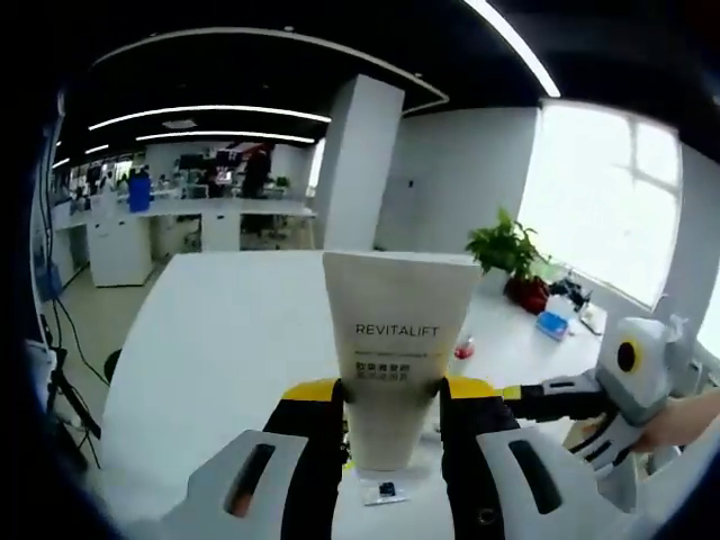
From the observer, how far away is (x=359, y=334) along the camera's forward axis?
9.0 cm

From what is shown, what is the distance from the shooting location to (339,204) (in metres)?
2.686

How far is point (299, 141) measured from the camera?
4.795 m

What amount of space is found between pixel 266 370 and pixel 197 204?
2.684 m

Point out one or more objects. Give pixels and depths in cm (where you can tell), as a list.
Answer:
- white table [225, 338]: 41.9 cm
- potted plant [506, 248]: 93.8 cm
- white tube [396, 360]: 9.3 cm
- packet [384, 493]

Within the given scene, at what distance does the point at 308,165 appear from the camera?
5.115m

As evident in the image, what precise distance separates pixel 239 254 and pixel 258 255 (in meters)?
0.091

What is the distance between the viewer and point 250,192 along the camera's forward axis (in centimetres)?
317.5

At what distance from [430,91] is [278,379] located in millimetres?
3485

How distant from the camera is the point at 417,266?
0.272ft

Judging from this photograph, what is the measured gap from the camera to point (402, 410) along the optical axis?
101 millimetres

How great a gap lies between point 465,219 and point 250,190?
3222 millimetres

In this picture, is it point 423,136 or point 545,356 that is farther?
point 423,136

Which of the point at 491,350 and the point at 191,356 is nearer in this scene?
the point at 191,356

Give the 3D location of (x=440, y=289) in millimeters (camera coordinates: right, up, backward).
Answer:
(21, -4, -86)

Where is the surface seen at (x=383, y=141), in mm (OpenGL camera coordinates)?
(-14, 1668, -2575)

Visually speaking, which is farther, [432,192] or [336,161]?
[432,192]

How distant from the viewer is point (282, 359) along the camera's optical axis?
1.372ft
